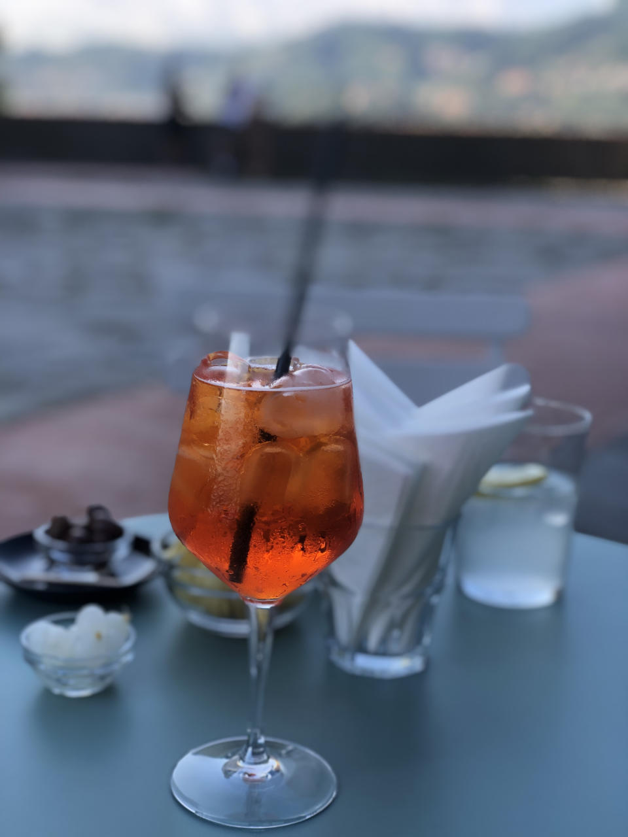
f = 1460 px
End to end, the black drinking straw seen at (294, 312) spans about 192 mm.
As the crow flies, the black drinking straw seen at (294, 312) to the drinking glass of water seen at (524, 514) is 309 mm.
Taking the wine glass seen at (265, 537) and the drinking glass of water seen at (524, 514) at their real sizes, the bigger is the wine glass.
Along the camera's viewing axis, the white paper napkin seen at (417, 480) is 743 mm out.
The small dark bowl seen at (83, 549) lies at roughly 880 mm from the camera.
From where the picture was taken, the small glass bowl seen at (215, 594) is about 816 mm away.
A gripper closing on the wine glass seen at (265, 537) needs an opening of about 82 mm.
